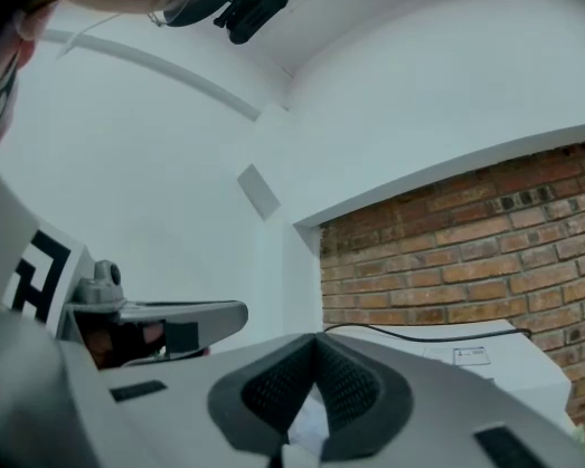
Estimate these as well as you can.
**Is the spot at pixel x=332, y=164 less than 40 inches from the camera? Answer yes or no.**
Yes

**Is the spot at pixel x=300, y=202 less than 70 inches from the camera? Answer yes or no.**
Yes

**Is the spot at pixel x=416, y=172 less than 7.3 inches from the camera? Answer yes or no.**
No

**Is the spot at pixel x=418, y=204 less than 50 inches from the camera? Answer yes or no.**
Yes

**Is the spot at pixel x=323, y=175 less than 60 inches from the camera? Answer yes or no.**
Yes

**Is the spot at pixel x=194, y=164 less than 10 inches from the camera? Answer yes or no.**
No

